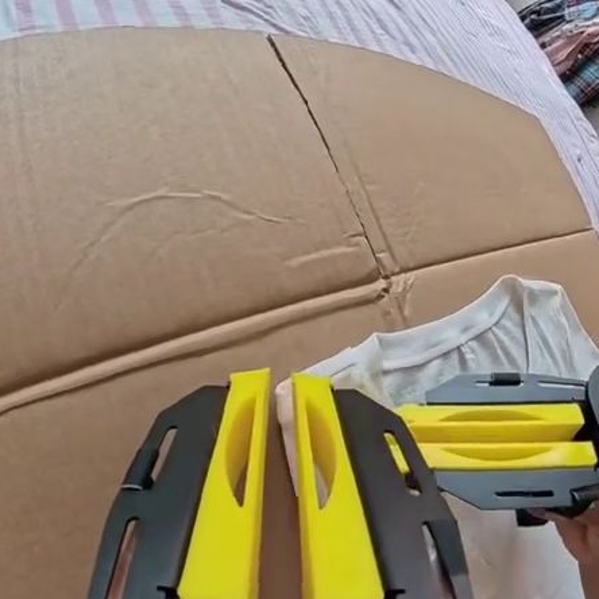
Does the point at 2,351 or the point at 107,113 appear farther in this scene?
the point at 107,113

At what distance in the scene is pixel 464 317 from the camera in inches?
15.82

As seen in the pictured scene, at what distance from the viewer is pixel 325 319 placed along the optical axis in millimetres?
316

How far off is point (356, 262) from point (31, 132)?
0.975 ft

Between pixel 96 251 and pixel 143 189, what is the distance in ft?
0.20

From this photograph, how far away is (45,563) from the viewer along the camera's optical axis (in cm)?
15.9

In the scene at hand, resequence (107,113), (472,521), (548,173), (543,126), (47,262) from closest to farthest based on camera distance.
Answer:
(47,262) < (107,113) < (472,521) < (548,173) < (543,126)

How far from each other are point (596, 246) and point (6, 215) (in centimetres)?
113.5

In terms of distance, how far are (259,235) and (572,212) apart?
835 mm

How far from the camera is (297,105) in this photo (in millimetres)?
382

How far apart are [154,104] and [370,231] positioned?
23.2cm

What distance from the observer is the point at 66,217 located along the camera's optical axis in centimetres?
23.6

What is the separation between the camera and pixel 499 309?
1.459ft

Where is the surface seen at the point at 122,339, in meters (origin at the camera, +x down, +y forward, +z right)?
(0.023, 0.231, -0.116)

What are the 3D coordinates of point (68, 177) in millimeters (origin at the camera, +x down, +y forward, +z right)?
(-97, 245, -167)

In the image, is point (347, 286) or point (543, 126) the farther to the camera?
point (543, 126)

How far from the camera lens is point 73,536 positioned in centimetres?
17.5

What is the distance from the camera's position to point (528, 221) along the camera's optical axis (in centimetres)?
59.1

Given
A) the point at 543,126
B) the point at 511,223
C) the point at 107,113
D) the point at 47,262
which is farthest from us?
the point at 543,126

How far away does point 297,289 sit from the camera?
310 mm

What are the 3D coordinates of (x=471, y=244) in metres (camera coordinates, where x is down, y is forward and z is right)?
(-0.076, 0.467, 0.220)

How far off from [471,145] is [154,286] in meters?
0.54

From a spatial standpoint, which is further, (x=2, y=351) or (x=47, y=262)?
(x=47, y=262)
